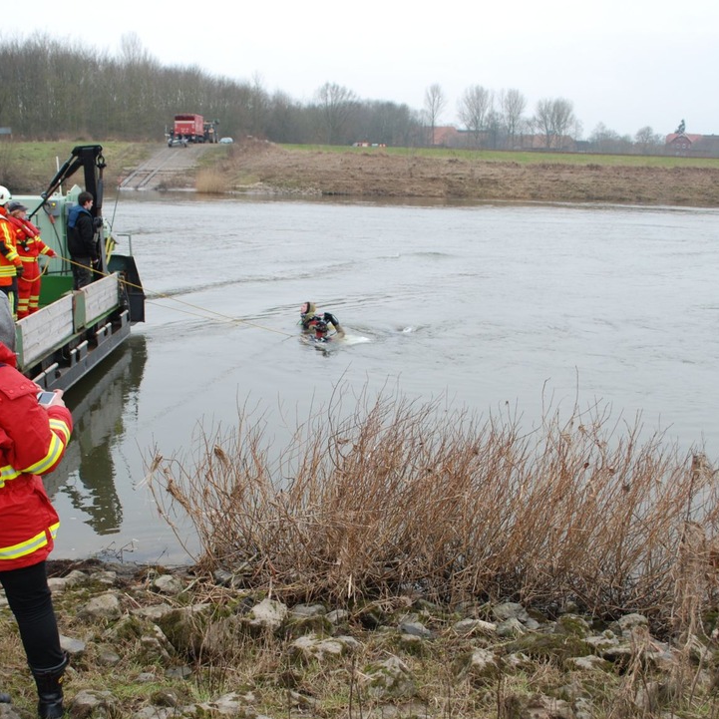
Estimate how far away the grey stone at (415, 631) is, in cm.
526.2
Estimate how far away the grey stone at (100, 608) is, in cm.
507.4
